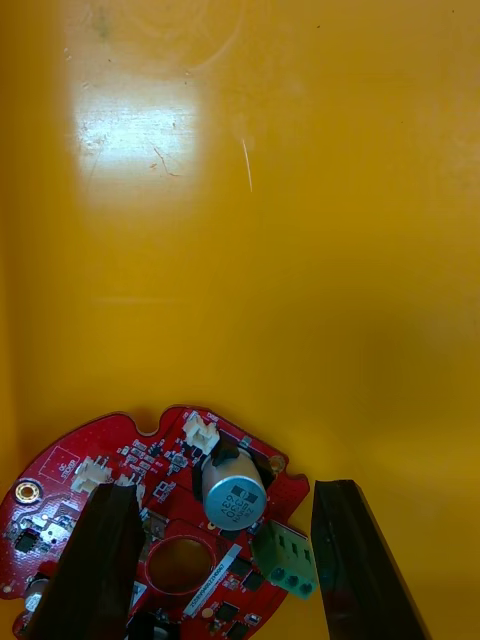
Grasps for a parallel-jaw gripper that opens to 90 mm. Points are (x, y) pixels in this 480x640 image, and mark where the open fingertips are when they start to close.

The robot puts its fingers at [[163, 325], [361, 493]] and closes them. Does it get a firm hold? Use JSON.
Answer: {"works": false, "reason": "slips"}

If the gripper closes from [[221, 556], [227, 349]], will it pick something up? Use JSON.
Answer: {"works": true}

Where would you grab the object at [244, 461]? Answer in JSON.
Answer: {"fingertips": [[116, 484], [334, 442]]}

